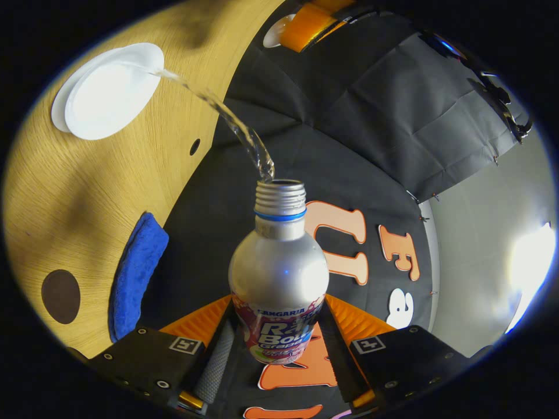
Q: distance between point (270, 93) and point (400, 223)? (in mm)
937 millimetres

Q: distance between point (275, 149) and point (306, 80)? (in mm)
350 millimetres

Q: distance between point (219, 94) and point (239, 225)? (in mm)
437 millimetres

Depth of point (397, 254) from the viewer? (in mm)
729 millimetres

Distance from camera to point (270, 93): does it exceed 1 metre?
nope

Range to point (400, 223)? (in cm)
84.9 centimetres

